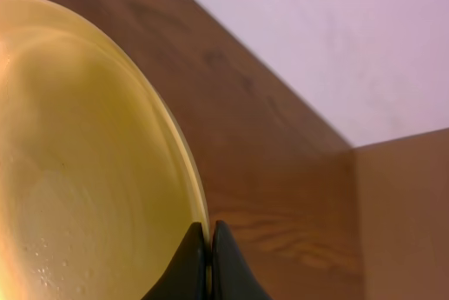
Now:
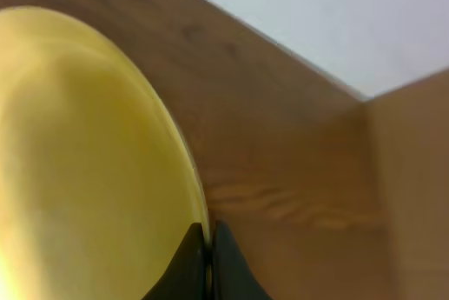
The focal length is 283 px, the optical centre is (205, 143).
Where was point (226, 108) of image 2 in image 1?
[234, 136]
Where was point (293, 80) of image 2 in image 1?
[295, 118]
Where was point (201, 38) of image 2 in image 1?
[219, 66]
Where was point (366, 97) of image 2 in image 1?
[356, 144]
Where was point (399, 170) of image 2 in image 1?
[381, 219]
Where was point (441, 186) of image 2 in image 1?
[418, 240]
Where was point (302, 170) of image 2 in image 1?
[294, 206]
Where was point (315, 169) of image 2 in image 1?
[306, 207]
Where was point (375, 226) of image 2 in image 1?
[353, 271]
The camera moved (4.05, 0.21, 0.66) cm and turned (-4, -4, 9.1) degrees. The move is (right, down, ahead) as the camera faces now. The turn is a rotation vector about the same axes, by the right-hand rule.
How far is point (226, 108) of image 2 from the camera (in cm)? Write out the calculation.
In image 1: (234, 136)
Lens distortion: small
Without the rotation = (234, 136) rotated by (4, 4, -9.1) degrees = (251, 110)
Shift in x = 251 - 226 = 25 px
Pixels from centre = 251 - 205 = 46 px
Depth = (focal length · move right - pixels from centre · move ahead) / shift = (283 · 4.05 - 46 · 0.66) / 25 = (1146.15 - 30.36) / 25 = 1115.79 / 25 = 44.6 cm
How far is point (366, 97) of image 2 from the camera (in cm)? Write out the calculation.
In image 1: (356, 144)
Lens distortion: small
Without the rotation = (356, 144) rotated by (4, 4, -9.1) degrees = (380, 97)
Shift in x = 380 - 366 = 14 px
Pixels from centre = 380 - 205 = 175 px
Depth = (focal length · move right - pixels from centre · move ahead) / shift = (283 · 4.05 - 175 · 0.66) / 14 = (1146.15 - 115.5) / 14 = 1030.65 / 14 = 73.6 cm
